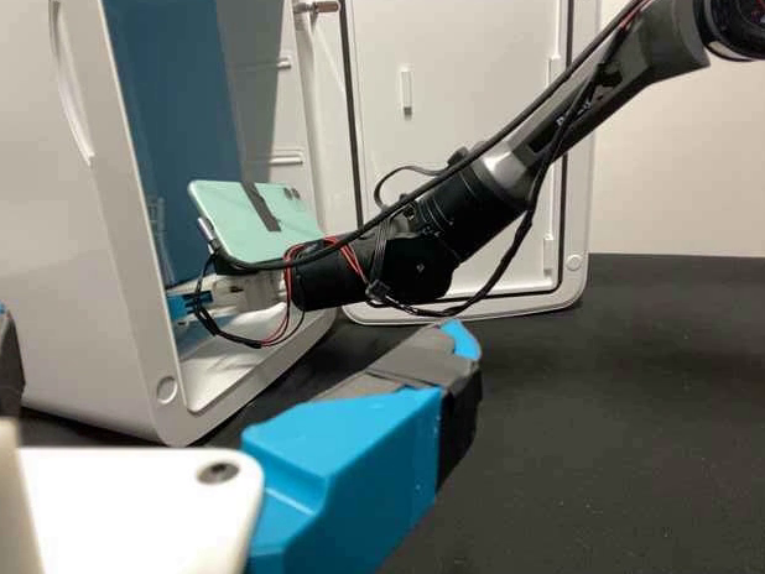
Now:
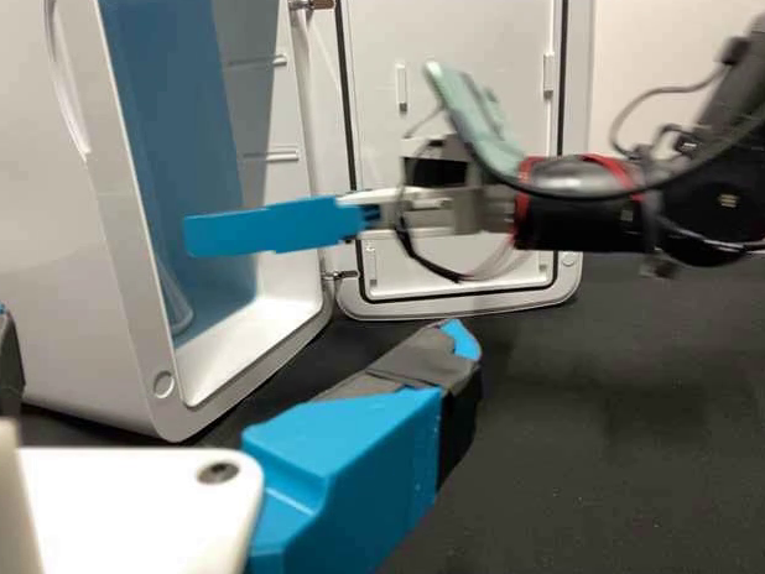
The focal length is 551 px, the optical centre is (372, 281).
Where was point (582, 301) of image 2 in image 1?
[587, 304]
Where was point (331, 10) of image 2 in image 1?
[335, 13]
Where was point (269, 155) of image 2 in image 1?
[272, 158]
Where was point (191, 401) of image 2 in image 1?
[194, 406]
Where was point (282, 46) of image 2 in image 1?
[287, 49]
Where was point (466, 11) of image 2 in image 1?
[471, 14]
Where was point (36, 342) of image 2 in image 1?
[38, 345]
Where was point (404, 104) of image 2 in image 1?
[408, 108]
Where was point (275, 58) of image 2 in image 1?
[279, 61]
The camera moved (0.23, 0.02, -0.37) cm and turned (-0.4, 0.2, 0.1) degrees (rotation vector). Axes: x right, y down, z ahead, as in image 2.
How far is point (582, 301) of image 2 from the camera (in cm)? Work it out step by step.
Match in image 1: (587, 304)
Lens distortion: small
With the camera's turn undone = (587, 304) rotated by (0.4, -0.2, -0.1) degrees = (585, 300)
Shift in x = 585 − 582 = 3 px, too small to triangulate
Depth by eye ≈ 61.0 cm
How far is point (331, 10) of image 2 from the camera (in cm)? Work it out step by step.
Match in image 1: (335, 13)
Lens distortion: small
With the camera's turn undone = (335, 13) rotated by (0.4, -0.2, -0.1) degrees = (332, 8)
Shift in y = 8 − 10 = -2 px, too small to triangulate
Depth by eye ≈ 50.9 cm
